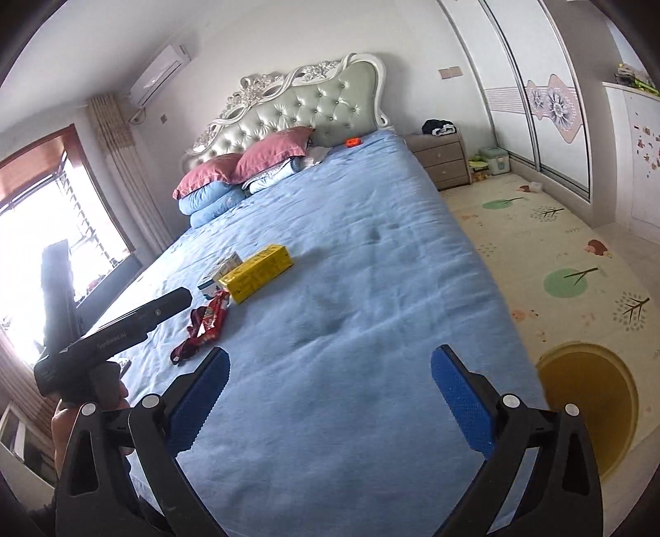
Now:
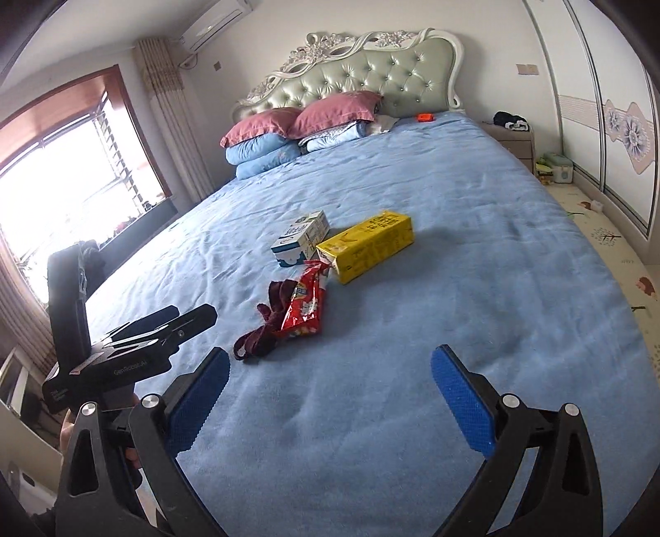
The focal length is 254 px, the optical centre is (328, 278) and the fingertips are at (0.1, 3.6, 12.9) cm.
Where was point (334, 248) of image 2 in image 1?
[227, 279]
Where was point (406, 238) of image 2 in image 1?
[284, 263]
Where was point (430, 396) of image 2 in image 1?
[266, 364]
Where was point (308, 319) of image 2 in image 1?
[209, 329]
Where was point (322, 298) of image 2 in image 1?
[222, 315]
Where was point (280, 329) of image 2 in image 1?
[196, 339]
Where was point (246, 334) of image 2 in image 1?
[178, 346]
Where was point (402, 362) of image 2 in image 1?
[256, 346]
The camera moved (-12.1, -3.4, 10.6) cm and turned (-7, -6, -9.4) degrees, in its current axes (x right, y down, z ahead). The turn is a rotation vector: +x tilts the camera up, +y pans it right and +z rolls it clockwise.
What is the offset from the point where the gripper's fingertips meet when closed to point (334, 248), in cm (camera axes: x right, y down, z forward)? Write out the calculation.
In image 1: (227, 279)
Lens distortion: too large to triangulate
Estimated depth ≈ 28.5 cm
Right of the camera = (x - centre x) × depth / focal length = (334 - 328) × 28.5 / 254 = 0.7 cm
Down from the camera = (y - centre y) × depth / focal length = (248 - 278) × 28.5 / 254 = -3.4 cm
From the fingertips = (right, down, depth) - fingertips = (0.7, -3.4, 28.5) - (0.1, 3.6, 12.9) = (0.6, -7.0, 15.6) cm
Between the fingers? no
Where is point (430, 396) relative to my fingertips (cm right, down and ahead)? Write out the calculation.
In image 1: (266, 364)
Lens distortion: too large to triangulate
Estimated depth ≈ 15.5 cm
Right of the camera ≈ 7.2 cm
Down from the camera ≈ 8.3 cm
From the fingertips = (right, down, depth) - fingertips = (7.2, 8.3, 15.5) - (0.1, 3.6, 12.9) = (7.1, 4.7, 2.6) cm
Between the fingers? no
